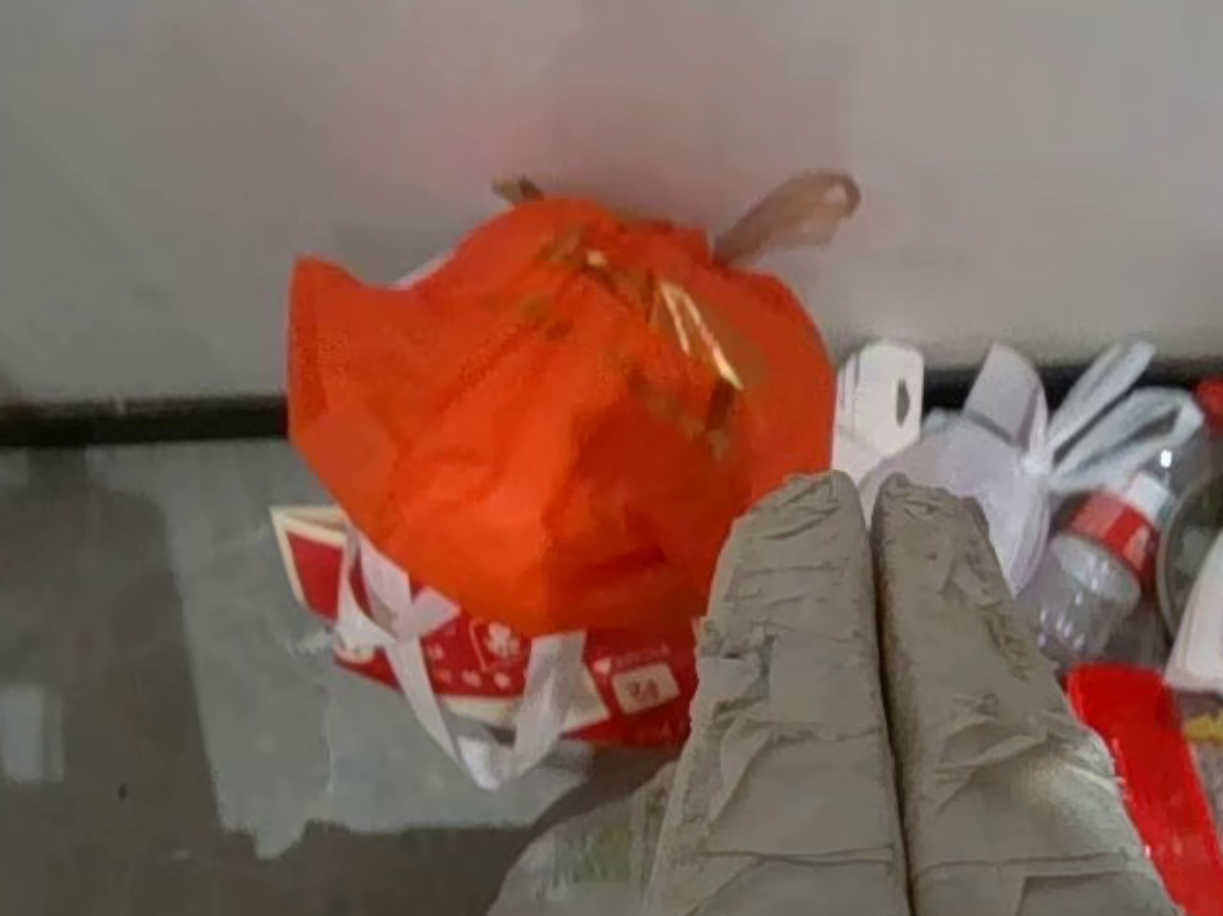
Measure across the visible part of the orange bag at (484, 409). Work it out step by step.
True size: about 23.7 cm
Edge pixels: (290, 416), (831, 399)
Size in the image = sqrt((831 - 290)^2 + (416 - 399)^2) = 541 px
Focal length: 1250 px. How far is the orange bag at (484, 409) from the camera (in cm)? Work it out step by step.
Distance = focal length * true size / size in the image = 1250 * 23.7 / 541 = 54.8 cm
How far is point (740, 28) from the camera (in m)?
0.513
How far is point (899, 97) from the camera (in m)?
0.556
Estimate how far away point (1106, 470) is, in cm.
74.2
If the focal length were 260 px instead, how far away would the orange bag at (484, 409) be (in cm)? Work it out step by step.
Distance = focal length * true size / size in the image = 260 * 23.7 / 541 = 11.4 cm
